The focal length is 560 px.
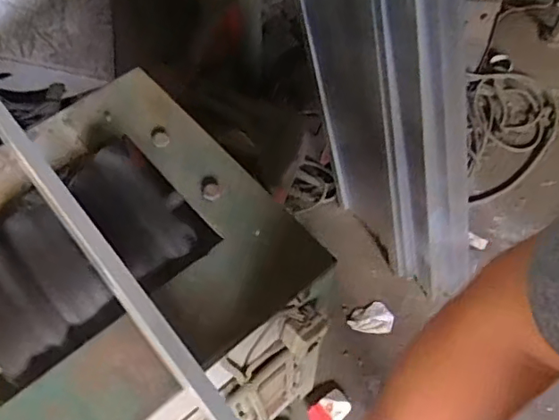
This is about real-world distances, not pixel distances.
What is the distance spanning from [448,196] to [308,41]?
61.3 cm

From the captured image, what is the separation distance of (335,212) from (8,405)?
1.08 m

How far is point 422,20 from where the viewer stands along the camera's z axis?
1.57m

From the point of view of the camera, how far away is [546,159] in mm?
1717

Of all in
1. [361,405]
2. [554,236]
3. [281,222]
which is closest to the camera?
[554,236]

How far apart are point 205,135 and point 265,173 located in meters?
0.51

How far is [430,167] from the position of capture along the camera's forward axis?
5.262 feet

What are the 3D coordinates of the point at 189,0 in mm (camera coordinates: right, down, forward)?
(-259, -604, 1604)

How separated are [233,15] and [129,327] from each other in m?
1.16

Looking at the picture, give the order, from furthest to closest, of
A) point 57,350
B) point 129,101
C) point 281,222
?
point 129,101, point 281,222, point 57,350

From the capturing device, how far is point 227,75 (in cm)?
163.2

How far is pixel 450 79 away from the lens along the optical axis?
1730mm

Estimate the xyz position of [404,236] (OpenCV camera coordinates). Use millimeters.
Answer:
(343, 73, 1532)

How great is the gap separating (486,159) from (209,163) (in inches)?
44.16

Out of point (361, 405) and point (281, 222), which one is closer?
point (281, 222)

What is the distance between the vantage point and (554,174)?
5.526 feet

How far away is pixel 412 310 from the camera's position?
4.884 ft

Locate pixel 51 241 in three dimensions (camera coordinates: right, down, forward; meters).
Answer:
(-0.319, 0.044, 0.776)

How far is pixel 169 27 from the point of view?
159.3 cm

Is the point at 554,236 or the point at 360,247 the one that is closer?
the point at 554,236

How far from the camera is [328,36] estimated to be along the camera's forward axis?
52.25 inches

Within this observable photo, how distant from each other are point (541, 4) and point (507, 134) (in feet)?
1.77

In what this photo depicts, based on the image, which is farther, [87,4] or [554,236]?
[87,4]
